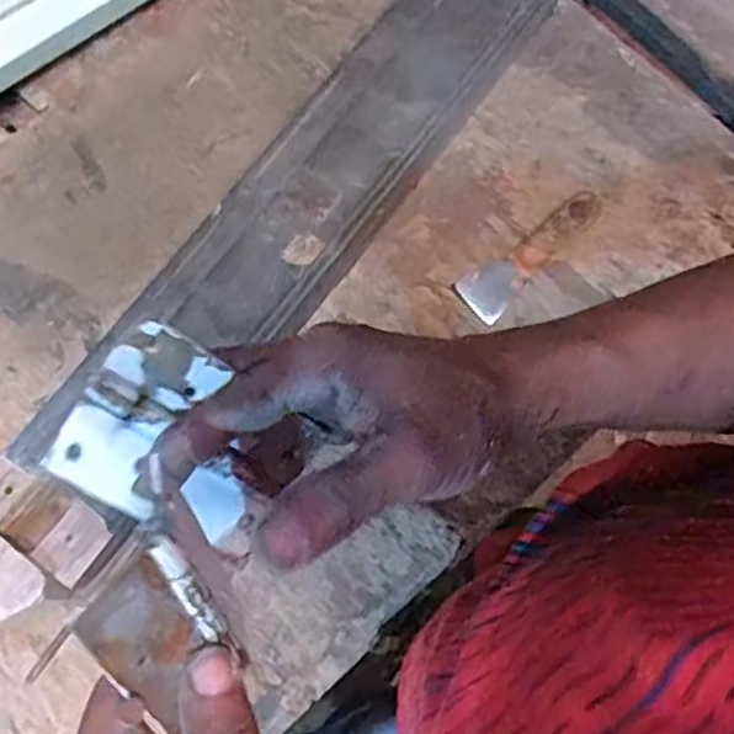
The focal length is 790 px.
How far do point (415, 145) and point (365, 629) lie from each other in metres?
0.39

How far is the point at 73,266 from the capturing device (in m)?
0.68

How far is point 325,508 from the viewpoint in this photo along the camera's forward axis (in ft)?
0.86

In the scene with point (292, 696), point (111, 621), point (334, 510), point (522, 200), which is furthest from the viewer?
point (522, 200)

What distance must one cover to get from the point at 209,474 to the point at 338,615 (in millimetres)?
312

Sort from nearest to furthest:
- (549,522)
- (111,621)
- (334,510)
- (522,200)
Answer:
(111,621)
(334,510)
(549,522)
(522,200)

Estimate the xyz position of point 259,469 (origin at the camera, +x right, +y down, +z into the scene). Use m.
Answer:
(-0.047, 0.045, 0.342)

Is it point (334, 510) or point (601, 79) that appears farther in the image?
point (601, 79)

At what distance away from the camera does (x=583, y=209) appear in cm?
67.0

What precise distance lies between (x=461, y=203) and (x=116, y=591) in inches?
20.77

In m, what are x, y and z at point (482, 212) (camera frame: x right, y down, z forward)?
(0.102, -0.136, 0.693)

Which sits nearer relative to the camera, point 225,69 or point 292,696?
point 292,696

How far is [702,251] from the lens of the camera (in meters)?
0.67

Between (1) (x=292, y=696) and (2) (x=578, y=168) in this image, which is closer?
(1) (x=292, y=696)

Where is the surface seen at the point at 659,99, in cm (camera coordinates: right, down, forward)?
(26.7, -24.5, 71.8)

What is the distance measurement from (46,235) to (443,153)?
357 millimetres

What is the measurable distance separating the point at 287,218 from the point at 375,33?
0.19 metres

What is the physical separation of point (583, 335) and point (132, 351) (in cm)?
18.4

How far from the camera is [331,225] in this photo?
62.5 centimetres

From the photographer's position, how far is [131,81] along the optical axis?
2.404 ft

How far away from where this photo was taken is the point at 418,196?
689mm

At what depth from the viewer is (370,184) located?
633 mm

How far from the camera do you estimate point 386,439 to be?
276 mm
